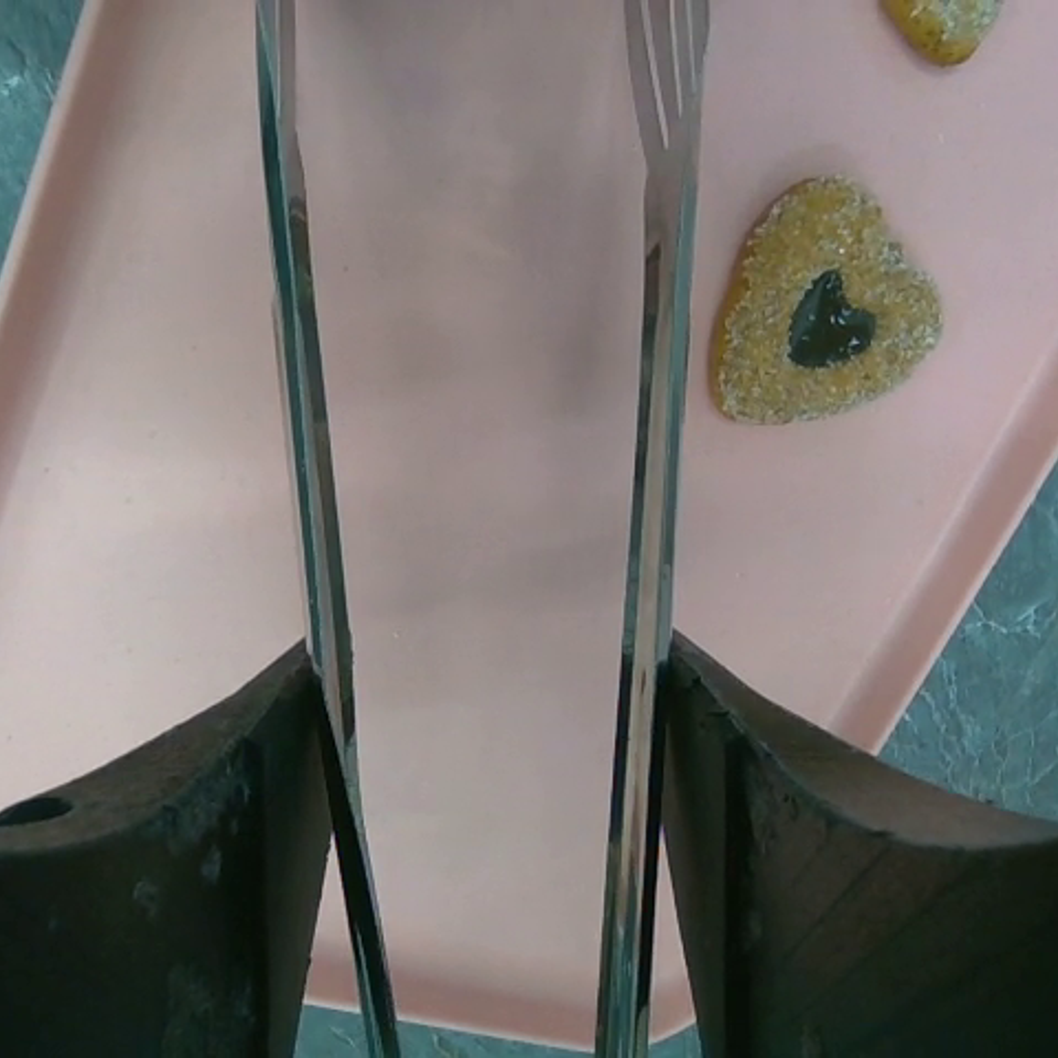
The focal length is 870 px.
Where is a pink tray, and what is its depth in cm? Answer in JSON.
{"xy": [102, 585], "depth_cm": 17.9}
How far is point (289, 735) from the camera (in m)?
0.107
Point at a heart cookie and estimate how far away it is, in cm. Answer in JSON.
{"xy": [827, 318], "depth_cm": 18.2}
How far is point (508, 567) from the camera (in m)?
0.197
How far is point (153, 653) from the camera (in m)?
0.186
